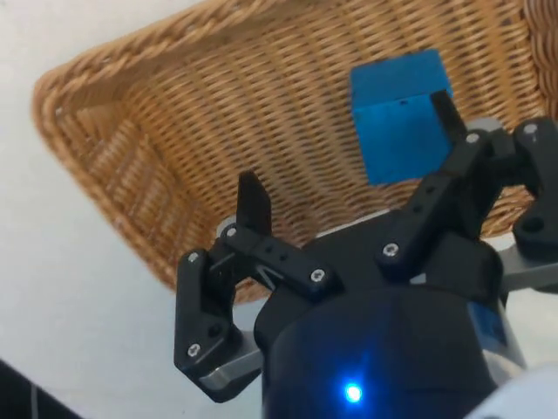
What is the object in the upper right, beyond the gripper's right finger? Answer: It is a blue block.
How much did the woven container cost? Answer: The photo doesn't show its price, so I can't tell.
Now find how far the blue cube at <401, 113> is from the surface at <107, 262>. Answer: about 29.5 centimeters
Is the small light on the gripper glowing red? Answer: No, it's glowing blue.
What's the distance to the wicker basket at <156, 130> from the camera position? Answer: about 35.3 centimeters
